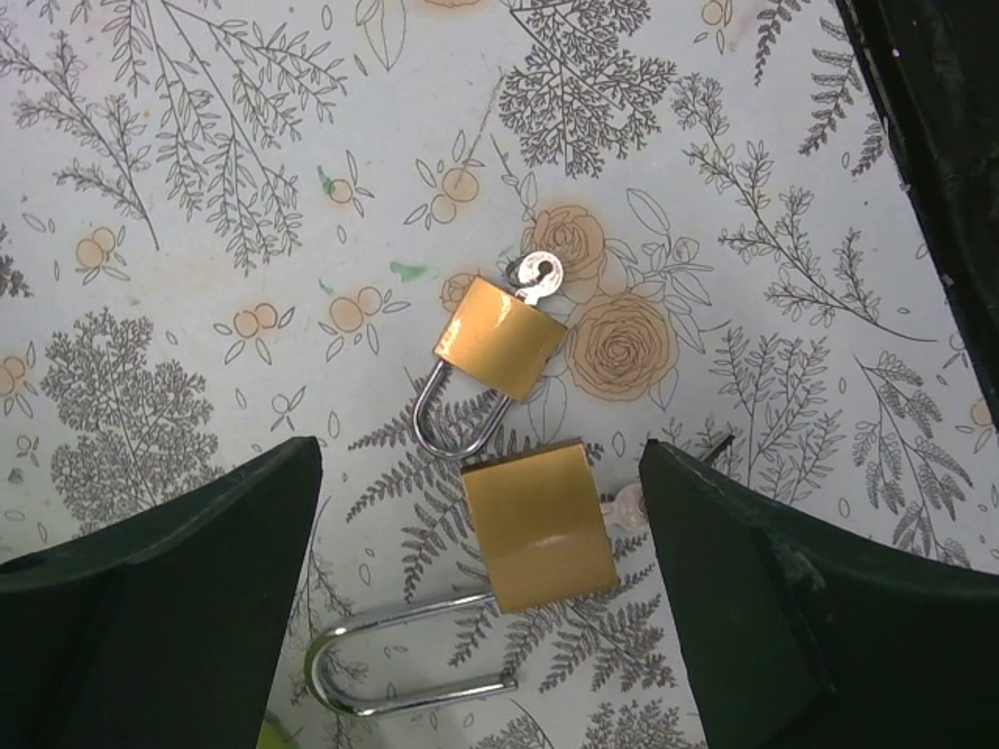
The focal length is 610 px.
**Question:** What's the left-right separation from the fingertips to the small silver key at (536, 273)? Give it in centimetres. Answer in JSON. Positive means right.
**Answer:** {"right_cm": 1.8}

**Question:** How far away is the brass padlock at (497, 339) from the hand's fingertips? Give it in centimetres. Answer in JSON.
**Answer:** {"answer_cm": 6.6}

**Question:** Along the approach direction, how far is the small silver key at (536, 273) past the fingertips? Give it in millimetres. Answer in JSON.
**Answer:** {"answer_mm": 81}

